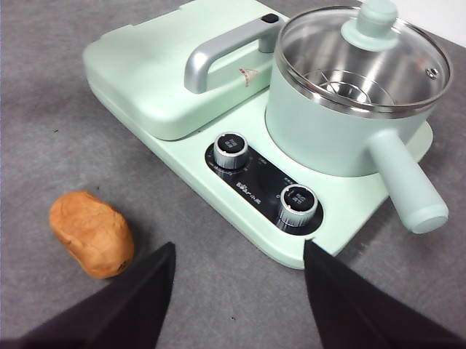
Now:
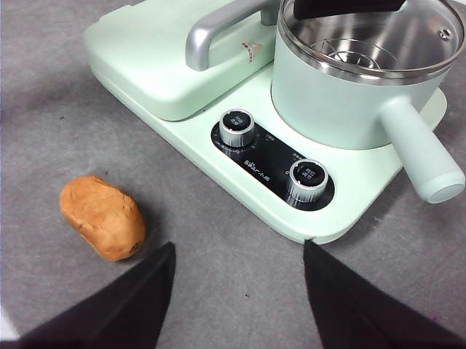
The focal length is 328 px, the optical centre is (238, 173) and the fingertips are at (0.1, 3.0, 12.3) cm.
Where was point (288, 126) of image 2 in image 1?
[281, 151]
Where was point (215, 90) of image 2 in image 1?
[211, 112]
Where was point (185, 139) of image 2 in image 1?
[178, 159]
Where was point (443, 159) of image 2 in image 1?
[427, 192]
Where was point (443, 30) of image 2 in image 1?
[431, 69]
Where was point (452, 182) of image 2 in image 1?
[436, 214]
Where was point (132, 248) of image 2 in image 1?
[120, 266]
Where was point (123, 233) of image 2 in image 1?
[111, 251]
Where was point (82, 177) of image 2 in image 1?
[74, 193]
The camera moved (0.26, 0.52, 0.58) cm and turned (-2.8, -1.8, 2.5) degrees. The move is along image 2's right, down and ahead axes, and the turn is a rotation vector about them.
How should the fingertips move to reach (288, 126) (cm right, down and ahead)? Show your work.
Match in image 1: (281, 151)
Lens distortion: small
Corrected for the turn = (281, 151) rotated by (2.8, 1.8, -2.5) degrees = (290, 133)
Disparity in y = 133 - 126 = 7 px, too small to triangulate
Estimated depth ≈ 33.1 cm
Right of the camera = (x - centre x) × depth / focal length = (288 - 238) × 33.1 / 328 = 5.0 cm
Down from the camera = (y - centre y) × depth / focal length = (126 - 173) × 33.1 / 328 = -4.7 cm
Offset = (right, down, depth) - fingertips = (5.0, -4.7, 33.1) - (0.1, 3.0, 12.3) = (4.9, -7.7, 20.8) cm
Between the fingers? no
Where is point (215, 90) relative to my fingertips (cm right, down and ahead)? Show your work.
Match in image 1: (211, 112)
Lens distortion: small
Corrected for the turn = (211, 112) rotated by (2.8, 1.8, -2.5) degrees = (218, 96)
Disparity in y = 96 - 90 = 6 px, too small to triangulate
Estimated depth ≈ 33.8 cm
Right of the camera = (x - centre x) × depth / focal length = (215 - 238) × 33.8 / 328 = -2.4 cm
Down from the camera = (y - centre y) × depth / focal length = (90 - 173) × 33.8 / 328 = -8.6 cm
Offset = (right, down, depth) - fingertips = (-2.4, -8.6, 33.8) - (0.1, 3.0, 12.3) = (-2.5, -11.6, 21.5) cm
Between the fingers? no
